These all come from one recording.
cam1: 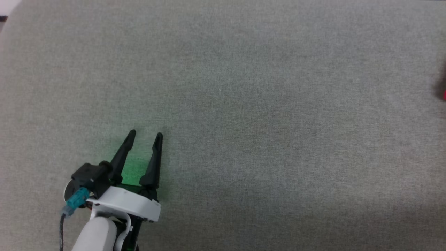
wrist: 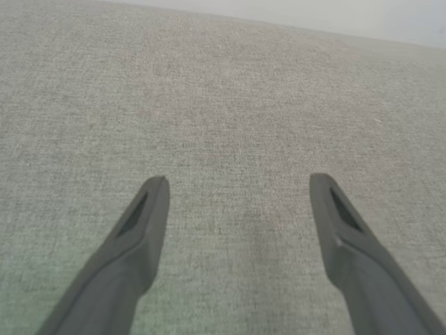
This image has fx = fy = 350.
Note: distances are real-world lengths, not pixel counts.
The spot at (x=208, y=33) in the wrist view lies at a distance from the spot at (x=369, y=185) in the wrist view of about 18.1 cm.
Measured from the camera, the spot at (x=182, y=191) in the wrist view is 15.9 cm away.
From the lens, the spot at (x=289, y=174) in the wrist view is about 17.4 cm away.
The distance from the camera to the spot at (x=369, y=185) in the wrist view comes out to 17.6 cm.
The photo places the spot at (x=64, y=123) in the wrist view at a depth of 18.1 cm.
